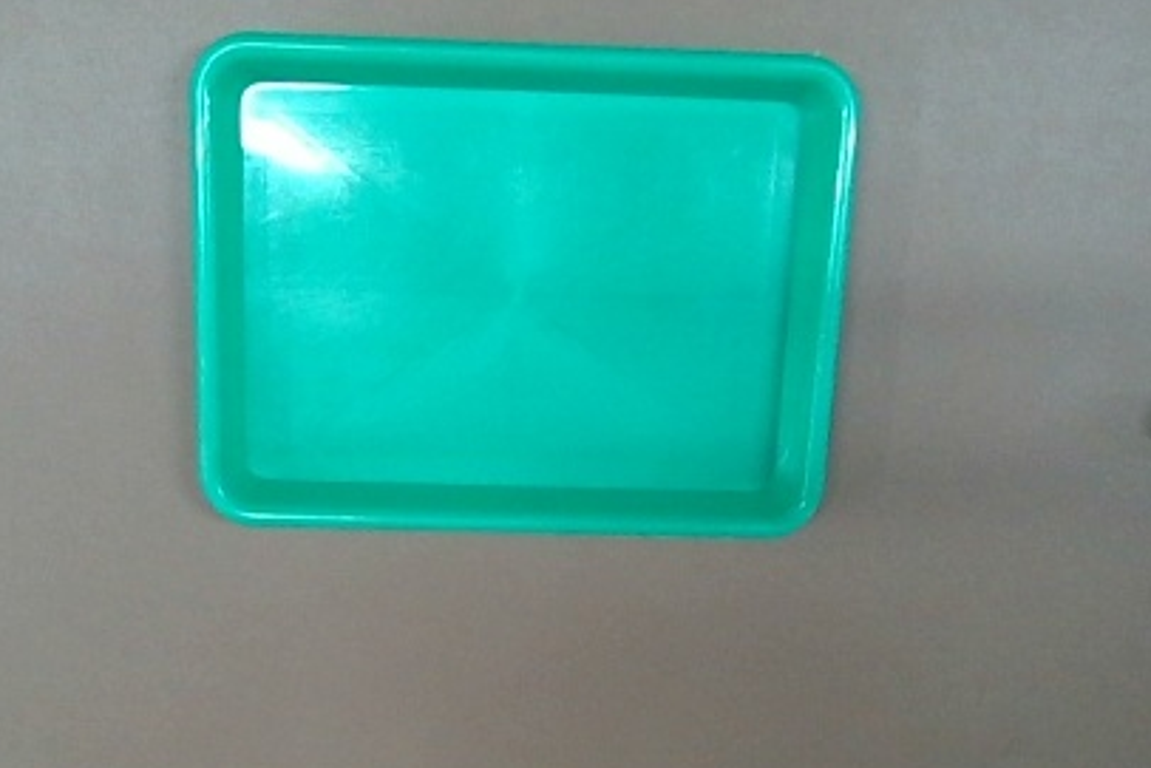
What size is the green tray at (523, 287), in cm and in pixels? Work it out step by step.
True size ≈ 33.5 cm
Edge pixels: (199, 276), (839, 298)
Apparent size = √((839 - 199)² + (298 - 276)²) = 640 px
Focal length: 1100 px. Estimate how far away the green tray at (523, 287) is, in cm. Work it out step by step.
Distance = focal length · true size / apparent size = 1100 · 33.5 / 640 = 57.6 cm
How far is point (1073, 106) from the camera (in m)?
0.584
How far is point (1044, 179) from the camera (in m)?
0.592
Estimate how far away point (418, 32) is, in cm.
56.1
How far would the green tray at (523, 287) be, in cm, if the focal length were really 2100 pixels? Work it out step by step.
Distance = focal length · true size / apparent size = 2100 · 33.5 / 640 = 109.9 cm
